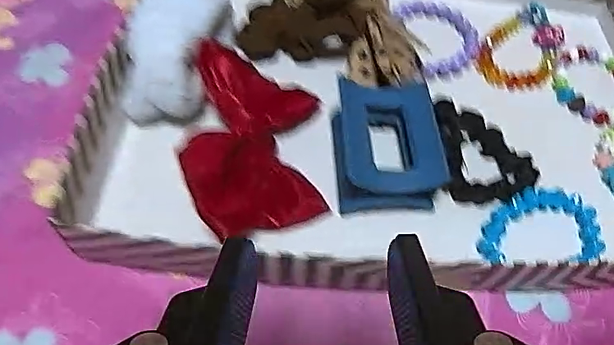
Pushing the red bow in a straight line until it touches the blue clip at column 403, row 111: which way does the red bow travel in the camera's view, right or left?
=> right
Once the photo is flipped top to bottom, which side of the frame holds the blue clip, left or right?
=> right
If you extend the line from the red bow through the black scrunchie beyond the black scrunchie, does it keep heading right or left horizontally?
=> right
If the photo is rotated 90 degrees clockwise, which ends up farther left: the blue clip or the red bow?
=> the red bow
